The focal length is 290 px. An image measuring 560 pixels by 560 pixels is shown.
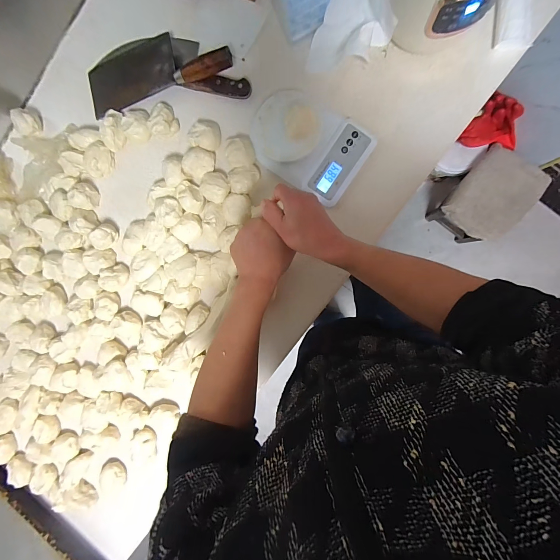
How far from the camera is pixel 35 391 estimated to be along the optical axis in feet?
1.970

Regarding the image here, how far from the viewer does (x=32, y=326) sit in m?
0.611

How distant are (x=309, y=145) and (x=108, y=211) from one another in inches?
16.83

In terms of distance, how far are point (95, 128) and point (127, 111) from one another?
6.9 centimetres

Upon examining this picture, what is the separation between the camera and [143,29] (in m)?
0.550

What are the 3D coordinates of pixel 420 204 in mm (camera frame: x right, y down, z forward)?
(616, -331, 1262)

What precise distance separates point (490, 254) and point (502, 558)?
160.5cm

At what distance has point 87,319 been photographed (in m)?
0.584

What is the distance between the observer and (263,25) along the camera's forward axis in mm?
522

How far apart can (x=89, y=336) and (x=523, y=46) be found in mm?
936

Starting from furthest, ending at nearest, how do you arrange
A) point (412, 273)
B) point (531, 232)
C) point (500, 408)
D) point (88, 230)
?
point (531, 232) → point (88, 230) → point (412, 273) → point (500, 408)

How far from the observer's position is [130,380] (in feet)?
1.861

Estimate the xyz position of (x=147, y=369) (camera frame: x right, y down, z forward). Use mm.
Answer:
(-260, 176, 566)

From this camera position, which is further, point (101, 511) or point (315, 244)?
point (101, 511)

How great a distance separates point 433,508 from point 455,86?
0.651 m

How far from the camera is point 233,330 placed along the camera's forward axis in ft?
1.133

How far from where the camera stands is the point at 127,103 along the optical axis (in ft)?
1.862

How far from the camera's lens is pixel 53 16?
0.558 metres

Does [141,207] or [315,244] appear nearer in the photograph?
[315,244]

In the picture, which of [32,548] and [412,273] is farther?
[32,548]

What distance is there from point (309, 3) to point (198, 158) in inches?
11.69

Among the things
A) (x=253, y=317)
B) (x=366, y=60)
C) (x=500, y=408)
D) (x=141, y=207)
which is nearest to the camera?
(x=500, y=408)

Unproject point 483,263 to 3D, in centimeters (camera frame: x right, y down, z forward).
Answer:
(102.5, -8.5, 145.6)
